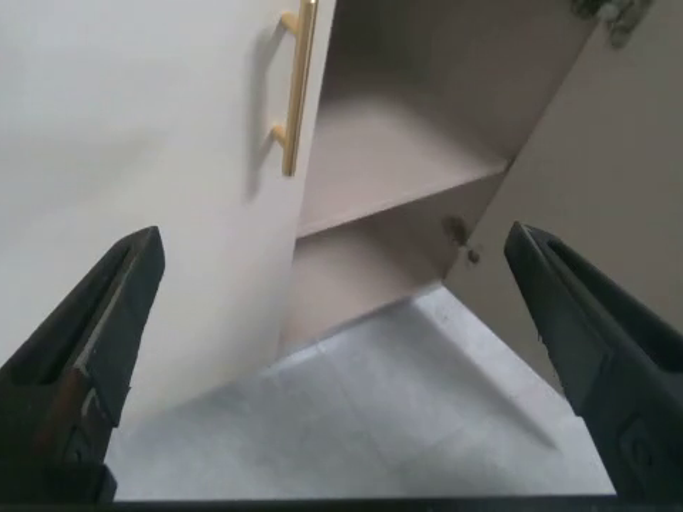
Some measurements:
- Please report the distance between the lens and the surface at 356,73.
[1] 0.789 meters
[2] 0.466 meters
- 1
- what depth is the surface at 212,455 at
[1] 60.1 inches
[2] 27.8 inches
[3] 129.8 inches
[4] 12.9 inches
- 2
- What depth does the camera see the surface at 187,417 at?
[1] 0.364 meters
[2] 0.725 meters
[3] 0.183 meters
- 2
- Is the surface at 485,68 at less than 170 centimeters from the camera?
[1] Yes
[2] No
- 1
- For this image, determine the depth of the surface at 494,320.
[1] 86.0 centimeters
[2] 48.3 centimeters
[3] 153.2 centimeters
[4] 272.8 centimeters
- 1
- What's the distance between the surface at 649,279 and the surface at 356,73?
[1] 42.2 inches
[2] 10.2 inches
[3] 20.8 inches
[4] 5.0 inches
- 3
